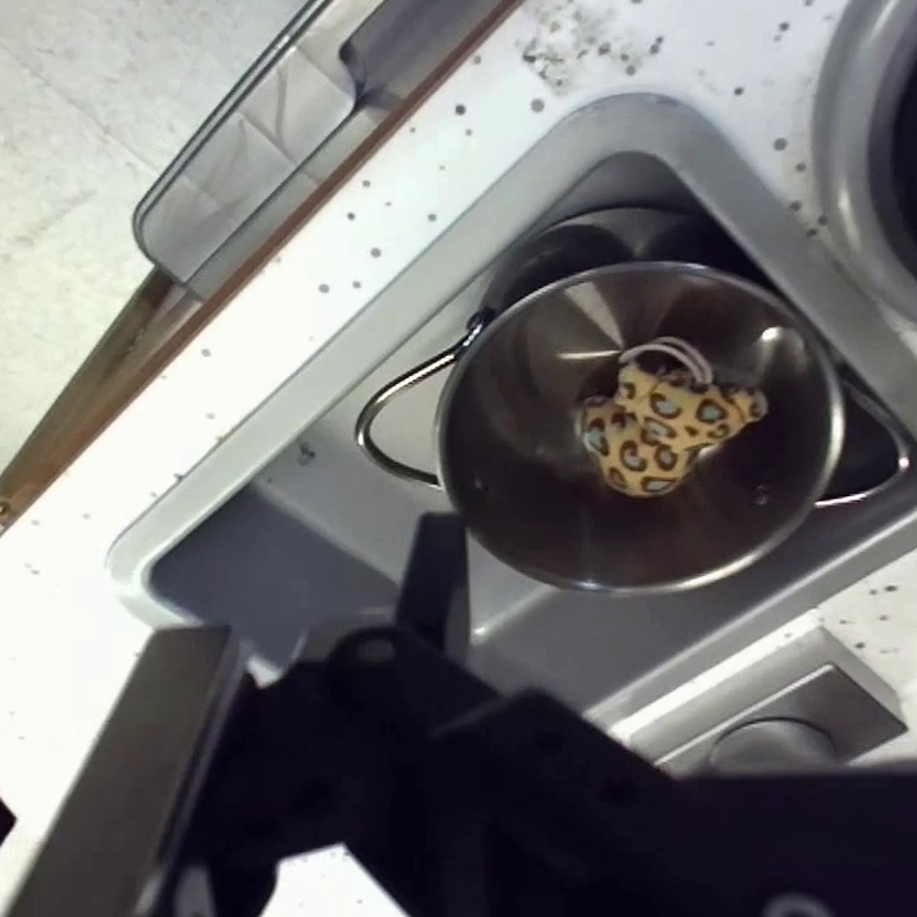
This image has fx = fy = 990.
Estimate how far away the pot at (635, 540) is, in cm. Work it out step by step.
Actual size ≈ 12.4 cm
Edge pixels: (440, 427), (843, 427)
Size in the image = 843 - 440 = 403 px
Depth = focal length * actual size / size in the image = 990 * 12.4 / 403 = 30.5 cm
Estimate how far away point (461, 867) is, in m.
0.10
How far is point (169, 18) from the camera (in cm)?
73.3
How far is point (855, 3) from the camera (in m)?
0.23
